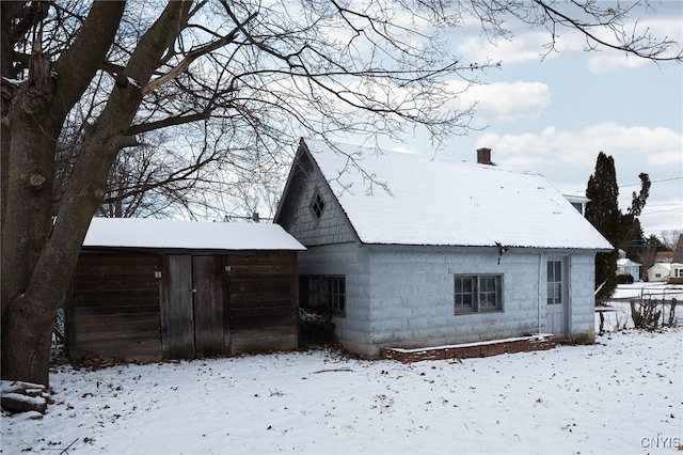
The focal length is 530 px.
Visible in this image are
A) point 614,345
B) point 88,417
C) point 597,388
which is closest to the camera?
point 88,417

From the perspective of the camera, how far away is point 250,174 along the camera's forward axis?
12.8m

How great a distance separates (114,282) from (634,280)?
71.5 m

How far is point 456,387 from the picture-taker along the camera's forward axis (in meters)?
9.12

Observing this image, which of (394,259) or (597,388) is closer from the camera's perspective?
(597,388)

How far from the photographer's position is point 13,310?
7.17 meters

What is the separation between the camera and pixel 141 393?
8.40 m

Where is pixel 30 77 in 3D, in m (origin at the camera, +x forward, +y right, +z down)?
(6.90, -4.06, -1.96)

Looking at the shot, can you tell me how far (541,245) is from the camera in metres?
14.4

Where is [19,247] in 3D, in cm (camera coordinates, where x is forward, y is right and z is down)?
(738, -449, 28)

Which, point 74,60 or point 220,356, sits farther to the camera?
point 220,356

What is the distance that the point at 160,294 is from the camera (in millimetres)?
11523

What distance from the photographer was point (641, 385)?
9312 millimetres

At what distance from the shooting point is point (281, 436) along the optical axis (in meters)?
6.45

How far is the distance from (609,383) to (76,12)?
1238 cm

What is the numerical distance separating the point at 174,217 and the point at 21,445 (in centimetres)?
1649

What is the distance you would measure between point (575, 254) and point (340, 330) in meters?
7.56

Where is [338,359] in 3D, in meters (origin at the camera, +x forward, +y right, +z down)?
(11.77, -0.06, 2.93)

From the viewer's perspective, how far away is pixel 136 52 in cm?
703

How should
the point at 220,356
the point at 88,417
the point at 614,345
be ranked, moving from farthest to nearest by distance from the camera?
1. the point at 614,345
2. the point at 220,356
3. the point at 88,417

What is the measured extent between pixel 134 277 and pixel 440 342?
7161 millimetres

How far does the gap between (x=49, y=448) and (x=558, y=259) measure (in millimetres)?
13607

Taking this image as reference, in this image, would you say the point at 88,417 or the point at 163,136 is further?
the point at 163,136
